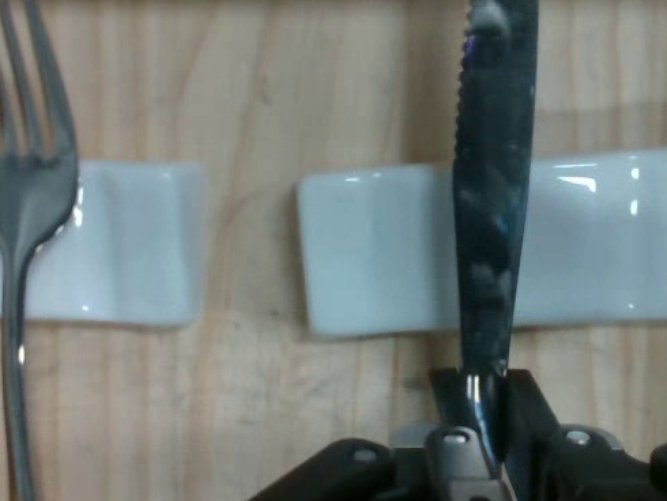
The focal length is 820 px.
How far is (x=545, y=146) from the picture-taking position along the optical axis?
227mm

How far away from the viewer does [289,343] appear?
236mm

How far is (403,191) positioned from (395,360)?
0.167 feet

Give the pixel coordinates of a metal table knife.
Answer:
(496, 159)

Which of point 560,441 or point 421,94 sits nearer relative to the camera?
point 560,441

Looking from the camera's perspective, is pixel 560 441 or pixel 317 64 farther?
pixel 317 64

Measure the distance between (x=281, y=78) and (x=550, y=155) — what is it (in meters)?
0.077

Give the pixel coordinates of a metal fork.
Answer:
[17,199]

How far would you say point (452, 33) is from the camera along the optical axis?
0.222 metres

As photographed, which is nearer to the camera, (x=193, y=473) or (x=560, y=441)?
(x=560, y=441)

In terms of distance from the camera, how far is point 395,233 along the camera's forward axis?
0.216m

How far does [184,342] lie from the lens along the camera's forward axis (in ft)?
0.781

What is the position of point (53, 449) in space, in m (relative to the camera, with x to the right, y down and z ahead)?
(-0.082, 0.059, 0.245)

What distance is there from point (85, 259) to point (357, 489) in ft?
0.422

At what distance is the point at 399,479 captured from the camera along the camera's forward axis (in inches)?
5.33

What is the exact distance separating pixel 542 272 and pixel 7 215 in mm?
145

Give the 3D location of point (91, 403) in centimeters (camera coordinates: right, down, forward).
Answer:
(-7.1, 4.5, 24.2)

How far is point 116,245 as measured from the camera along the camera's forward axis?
22.7cm

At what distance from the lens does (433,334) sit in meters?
0.232
